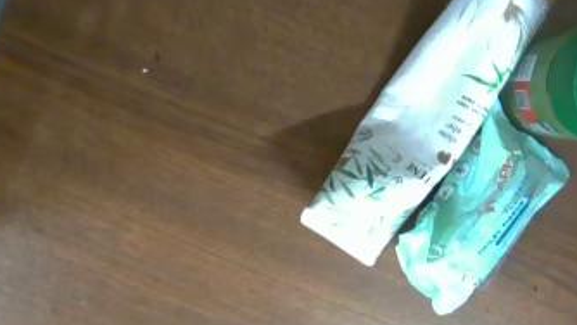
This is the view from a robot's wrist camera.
how far away is the packet at (x=508, y=175) from the camera in this shot
In cm, please. Roughly 32.4 cm
Quick one: is the packet at (x=508, y=175) under 13 cm wide? (Y/N) Y
wondering how long the packet at (x=508, y=175) is
In cm, please. Roughly 11.8 cm
